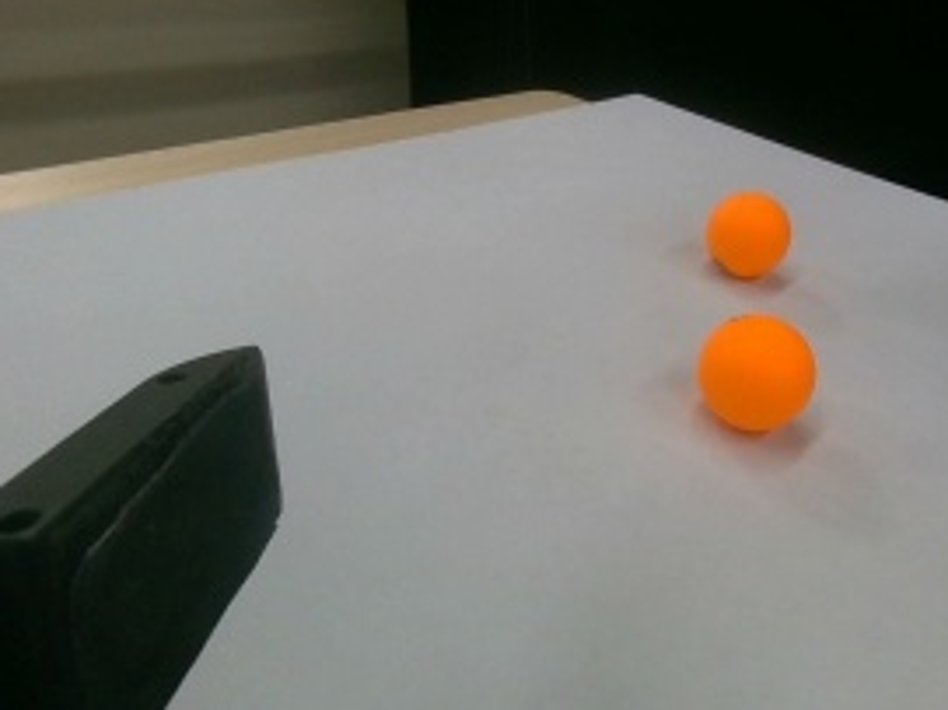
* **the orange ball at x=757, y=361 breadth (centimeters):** 3.7
